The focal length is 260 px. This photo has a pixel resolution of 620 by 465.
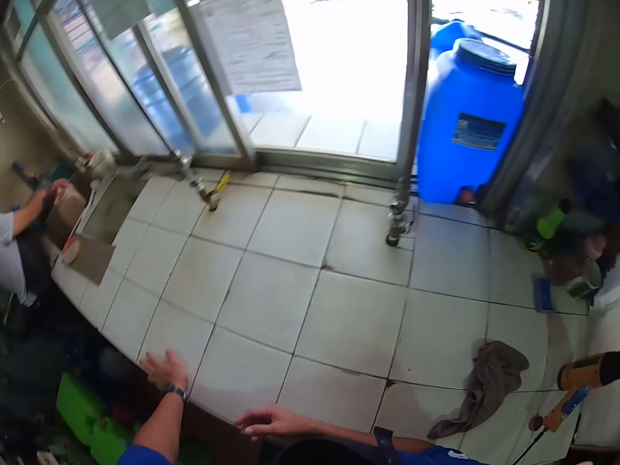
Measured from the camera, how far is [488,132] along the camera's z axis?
0.380 metres

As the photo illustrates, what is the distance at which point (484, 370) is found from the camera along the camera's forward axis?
377mm

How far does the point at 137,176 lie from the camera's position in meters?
0.907

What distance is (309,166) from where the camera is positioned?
0.773 meters

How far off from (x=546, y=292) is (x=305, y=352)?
61.6 cm

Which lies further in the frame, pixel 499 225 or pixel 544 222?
pixel 499 225

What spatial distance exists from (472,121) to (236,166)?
661mm

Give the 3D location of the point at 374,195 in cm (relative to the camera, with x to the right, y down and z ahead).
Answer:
(16.9, -9.7, 66.8)

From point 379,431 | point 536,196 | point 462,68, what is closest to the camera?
point 379,431

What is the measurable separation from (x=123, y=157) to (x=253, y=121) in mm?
1264

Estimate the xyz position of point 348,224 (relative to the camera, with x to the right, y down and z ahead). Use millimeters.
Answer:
(95, -20, 632)

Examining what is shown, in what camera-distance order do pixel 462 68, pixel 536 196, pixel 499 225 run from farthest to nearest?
pixel 499 225, pixel 536 196, pixel 462 68

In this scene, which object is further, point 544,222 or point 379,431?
point 544,222

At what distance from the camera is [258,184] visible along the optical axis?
0.759 m

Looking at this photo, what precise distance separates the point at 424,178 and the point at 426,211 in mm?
84

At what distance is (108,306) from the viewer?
633 mm

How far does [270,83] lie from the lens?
53.0 centimetres

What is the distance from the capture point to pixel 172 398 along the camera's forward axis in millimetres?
387

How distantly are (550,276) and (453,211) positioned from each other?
0.342 meters

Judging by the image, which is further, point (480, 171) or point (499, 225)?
point (499, 225)

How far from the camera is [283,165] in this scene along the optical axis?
0.799 metres

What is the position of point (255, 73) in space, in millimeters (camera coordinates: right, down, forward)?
(-128, -373, 515)

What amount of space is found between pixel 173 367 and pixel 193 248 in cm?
33.3
